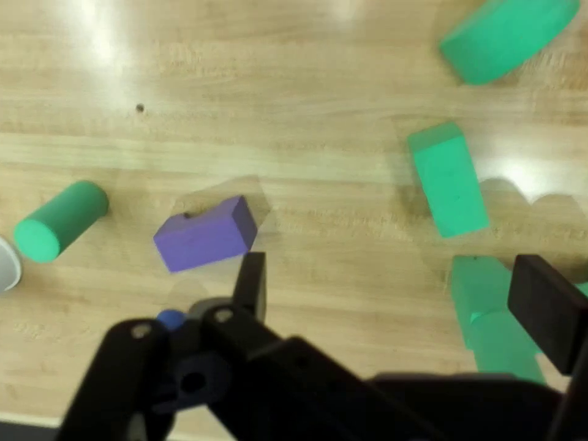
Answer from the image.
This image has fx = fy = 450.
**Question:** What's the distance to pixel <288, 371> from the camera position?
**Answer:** About 8.6 centimetres

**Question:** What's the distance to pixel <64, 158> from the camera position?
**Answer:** About 39.8 centimetres

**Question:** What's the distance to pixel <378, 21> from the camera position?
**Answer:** About 30.9 centimetres

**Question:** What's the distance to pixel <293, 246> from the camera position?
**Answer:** About 40.6 centimetres

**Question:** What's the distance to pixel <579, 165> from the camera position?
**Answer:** About 33.7 centimetres

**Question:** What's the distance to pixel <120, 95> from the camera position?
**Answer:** About 36.2 centimetres

